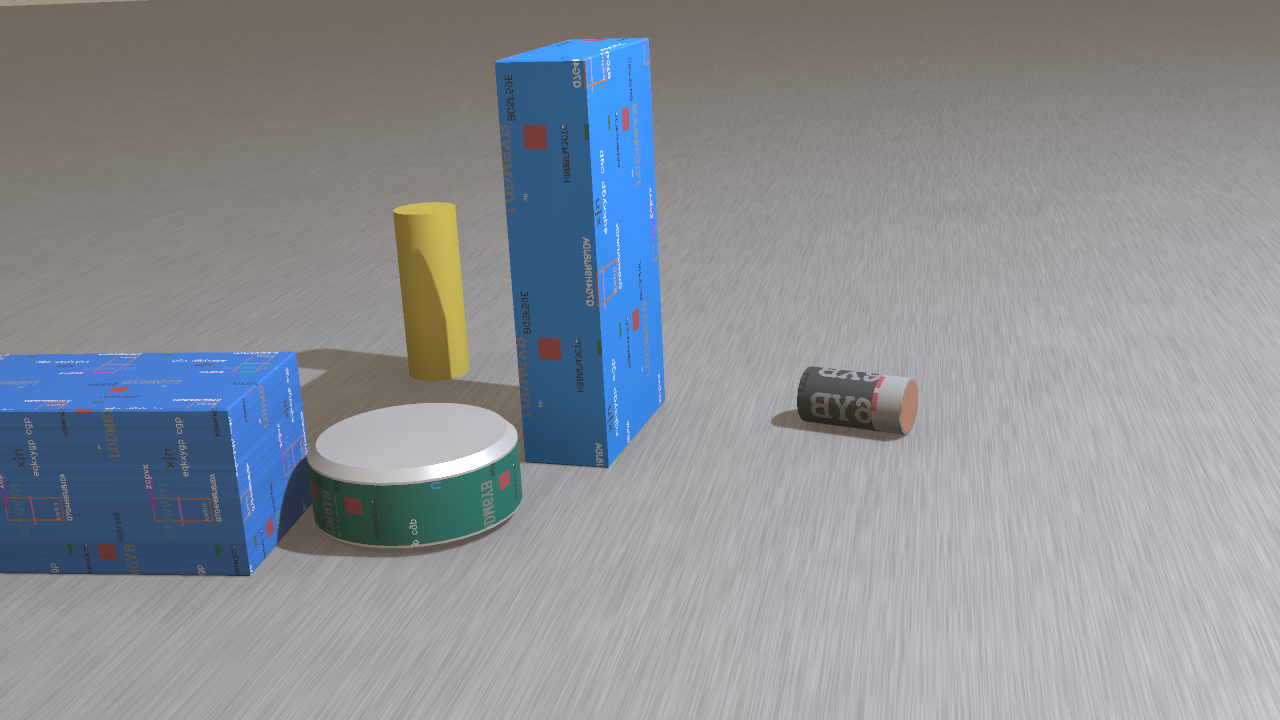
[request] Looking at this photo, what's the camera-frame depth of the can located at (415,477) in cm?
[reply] 54.8
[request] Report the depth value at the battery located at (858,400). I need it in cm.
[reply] 65.2
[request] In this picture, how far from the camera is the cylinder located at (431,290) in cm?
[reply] 75.3
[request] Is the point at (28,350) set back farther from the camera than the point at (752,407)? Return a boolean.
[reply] true
